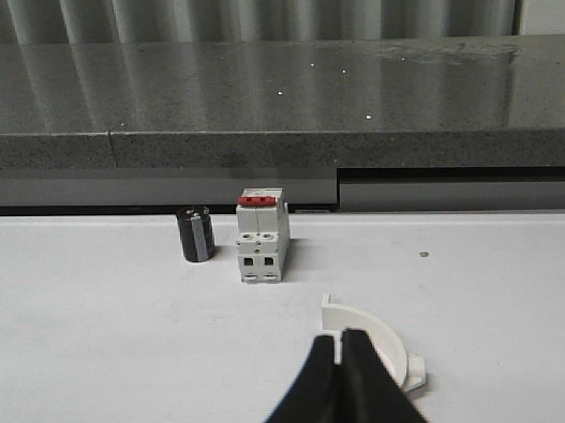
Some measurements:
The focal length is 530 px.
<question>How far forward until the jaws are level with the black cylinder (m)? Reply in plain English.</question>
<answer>0.351 m from the fingertips.</answer>
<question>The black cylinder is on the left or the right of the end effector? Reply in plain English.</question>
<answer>Left, no doubt.</answer>
